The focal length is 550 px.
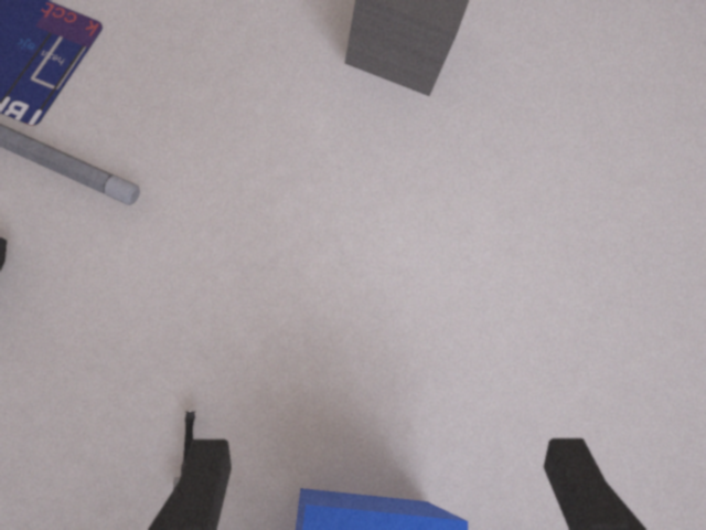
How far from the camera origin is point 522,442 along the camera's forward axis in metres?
0.201

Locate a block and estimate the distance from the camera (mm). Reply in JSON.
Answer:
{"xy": [404, 39], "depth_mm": 213}

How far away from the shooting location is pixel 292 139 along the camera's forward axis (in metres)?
0.225

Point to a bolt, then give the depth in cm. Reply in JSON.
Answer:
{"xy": [186, 440], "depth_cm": 18.2}

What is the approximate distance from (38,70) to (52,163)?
0.152ft

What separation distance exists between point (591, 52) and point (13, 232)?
0.847ft

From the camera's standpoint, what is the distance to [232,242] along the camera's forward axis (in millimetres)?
210

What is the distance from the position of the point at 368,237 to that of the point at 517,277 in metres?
0.062

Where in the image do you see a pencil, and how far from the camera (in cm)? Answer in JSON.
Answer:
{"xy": [68, 166], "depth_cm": 20.2}

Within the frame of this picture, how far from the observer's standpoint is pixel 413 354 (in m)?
0.206

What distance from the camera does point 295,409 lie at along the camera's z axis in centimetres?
19.5

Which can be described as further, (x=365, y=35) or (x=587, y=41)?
(x=587, y=41)

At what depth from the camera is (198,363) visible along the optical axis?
0.195m

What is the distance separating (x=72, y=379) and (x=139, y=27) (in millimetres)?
146

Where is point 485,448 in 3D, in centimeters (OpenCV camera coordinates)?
(4.8, 6.7, 19.9)

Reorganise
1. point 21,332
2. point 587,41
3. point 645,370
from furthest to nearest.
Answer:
point 587,41, point 645,370, point 21,332

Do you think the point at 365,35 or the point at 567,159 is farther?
the point at 567,159

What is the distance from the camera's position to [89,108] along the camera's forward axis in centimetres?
21.8

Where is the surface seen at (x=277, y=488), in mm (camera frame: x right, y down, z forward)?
(-26, 76, 187)

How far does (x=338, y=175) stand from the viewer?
223 mm
